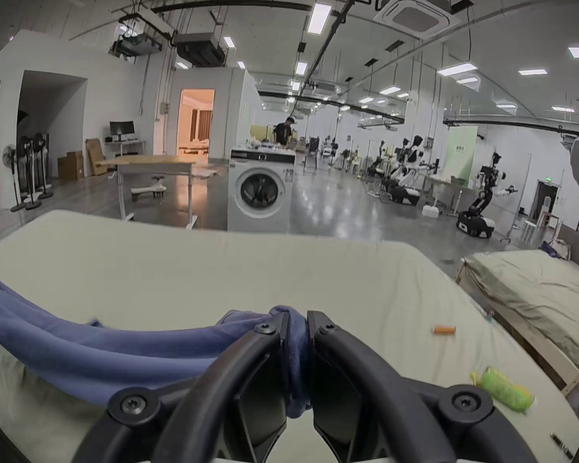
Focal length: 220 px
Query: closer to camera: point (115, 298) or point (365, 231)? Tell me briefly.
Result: Point (115, 298), by the look of it.
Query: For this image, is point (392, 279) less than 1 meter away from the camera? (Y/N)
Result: Y
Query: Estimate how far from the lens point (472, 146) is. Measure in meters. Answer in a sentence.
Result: It's roughly 3.41 meters from the lens.
